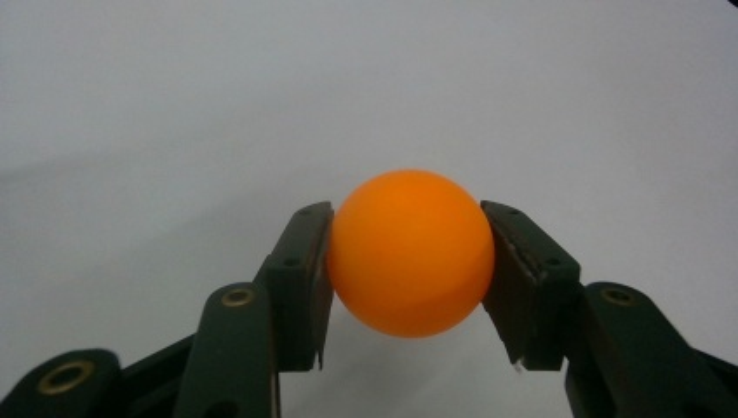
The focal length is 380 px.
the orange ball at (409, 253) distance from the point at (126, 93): 175 mm
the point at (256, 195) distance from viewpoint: 166 mm
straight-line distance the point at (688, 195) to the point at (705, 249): 36 mm
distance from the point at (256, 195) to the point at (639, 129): 243 mm
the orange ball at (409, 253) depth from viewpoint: 68 mm
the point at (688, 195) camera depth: 223 mm
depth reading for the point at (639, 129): 244 mm
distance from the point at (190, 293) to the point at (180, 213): 35 mm
